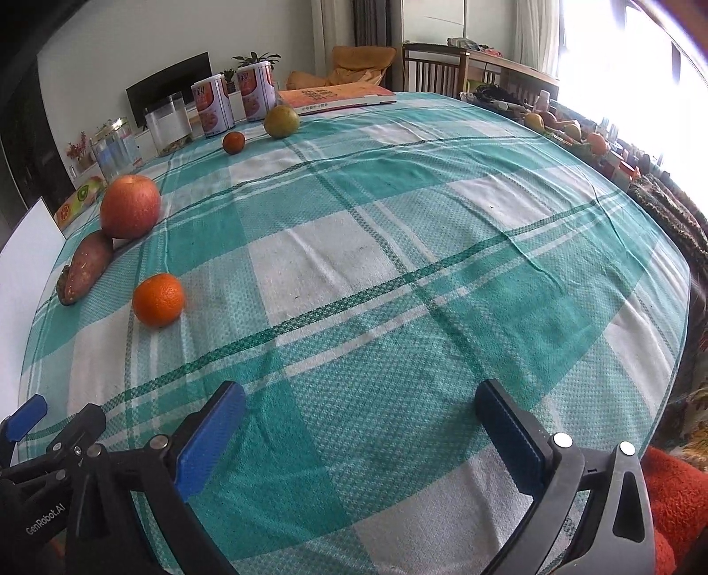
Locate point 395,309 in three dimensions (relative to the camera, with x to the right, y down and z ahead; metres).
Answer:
(0.019, 0.003, 0.136)

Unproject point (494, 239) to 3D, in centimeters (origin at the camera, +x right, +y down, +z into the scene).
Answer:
(9.3, -4.4, 16.6)

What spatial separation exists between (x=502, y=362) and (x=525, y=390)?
0.059 ft

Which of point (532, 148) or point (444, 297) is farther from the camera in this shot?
point (532, 148)

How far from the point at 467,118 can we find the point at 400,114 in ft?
0.408

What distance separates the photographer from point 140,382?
0.111 meters

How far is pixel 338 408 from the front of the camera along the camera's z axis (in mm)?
106

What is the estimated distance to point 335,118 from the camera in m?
0.352

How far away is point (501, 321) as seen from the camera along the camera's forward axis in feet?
0.418

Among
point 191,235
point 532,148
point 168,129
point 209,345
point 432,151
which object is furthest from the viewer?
point 168,129

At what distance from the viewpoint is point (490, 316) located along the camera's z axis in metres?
0.130

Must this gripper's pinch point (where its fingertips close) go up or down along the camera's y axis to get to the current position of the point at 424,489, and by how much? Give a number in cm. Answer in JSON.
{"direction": "down", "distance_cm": 3.4}

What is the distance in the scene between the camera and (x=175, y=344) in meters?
0.126

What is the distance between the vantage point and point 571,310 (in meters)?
0.129

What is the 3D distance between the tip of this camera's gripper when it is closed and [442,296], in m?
0.061

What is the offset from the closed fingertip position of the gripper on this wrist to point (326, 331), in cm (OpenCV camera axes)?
(-1.6, -2.4, 0.1)

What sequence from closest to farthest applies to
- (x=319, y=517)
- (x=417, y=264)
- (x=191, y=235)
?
(x=319, y=517)
(x=417, y=264)
(x=191, y=235)

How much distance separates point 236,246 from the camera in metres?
0.173

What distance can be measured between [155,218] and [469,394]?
284mm

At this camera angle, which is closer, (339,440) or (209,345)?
(339,440)

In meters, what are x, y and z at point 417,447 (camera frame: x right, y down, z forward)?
(0.023, 0.057, 0.095)

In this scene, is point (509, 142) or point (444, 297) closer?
point (444, 297)

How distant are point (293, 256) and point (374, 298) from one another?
0.059 meters

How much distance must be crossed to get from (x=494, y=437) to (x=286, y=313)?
11.2 cm

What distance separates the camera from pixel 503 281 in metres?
0.144

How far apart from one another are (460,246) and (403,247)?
0.038 m

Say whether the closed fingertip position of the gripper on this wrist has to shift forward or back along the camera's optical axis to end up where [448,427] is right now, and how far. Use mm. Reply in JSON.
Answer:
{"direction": "back", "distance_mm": 30}
